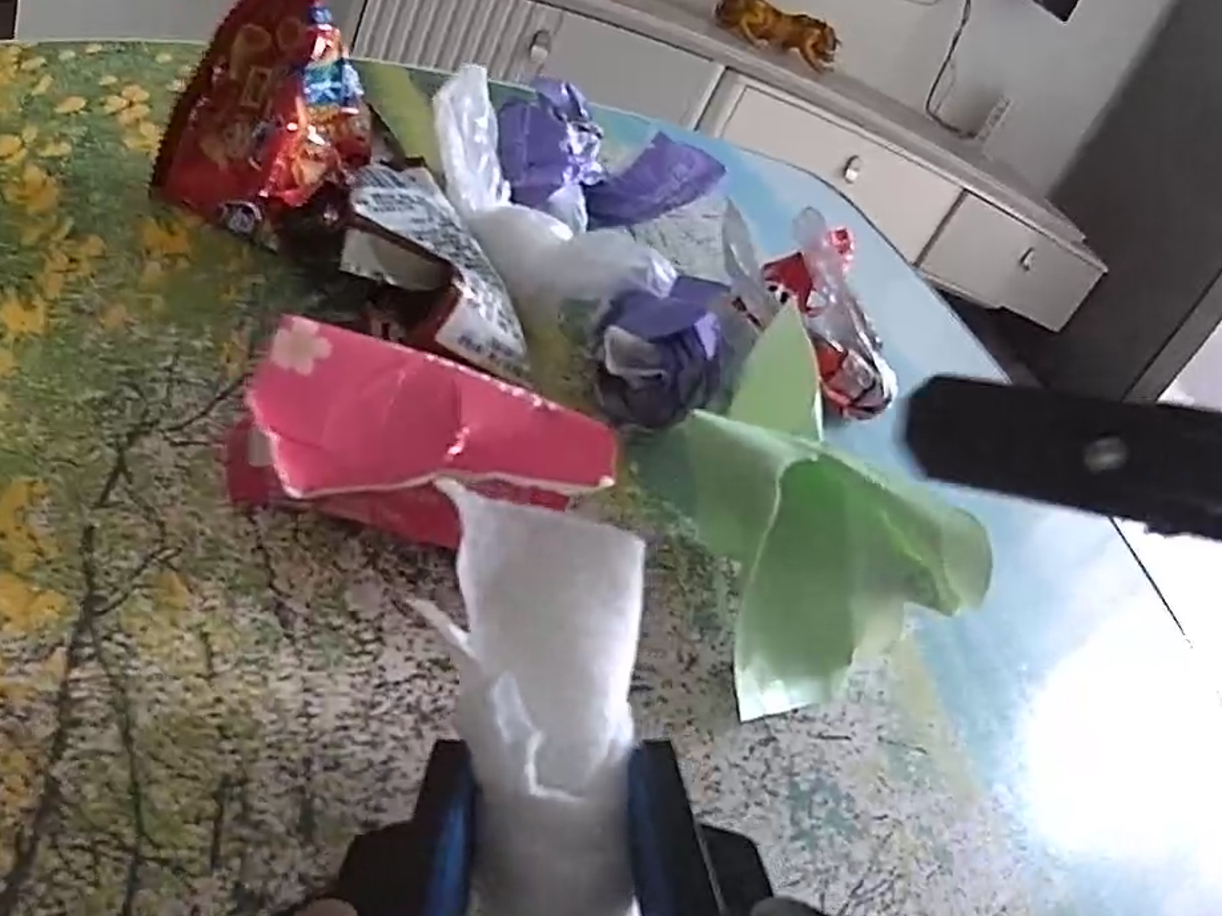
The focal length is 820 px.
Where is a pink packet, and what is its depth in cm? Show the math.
Location: (354, 425)
Endpoints: (246, 403), (571, 496)
Span in the image = √((571 − 246)² + (496 − 403)²) = 338 px
Real span ≈ 6.1 cm
Distance from the camera = focal length × real span ÷ span in the image = 820 × 6.1 ÷ 338 = 14.8 cm
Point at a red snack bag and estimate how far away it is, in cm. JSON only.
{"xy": [266, 117], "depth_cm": 19.9}
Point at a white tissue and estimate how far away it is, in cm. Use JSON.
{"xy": [547, 653], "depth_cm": 11.6}
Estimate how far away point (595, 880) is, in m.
0.11
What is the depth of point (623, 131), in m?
0.40
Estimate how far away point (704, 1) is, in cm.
124.3
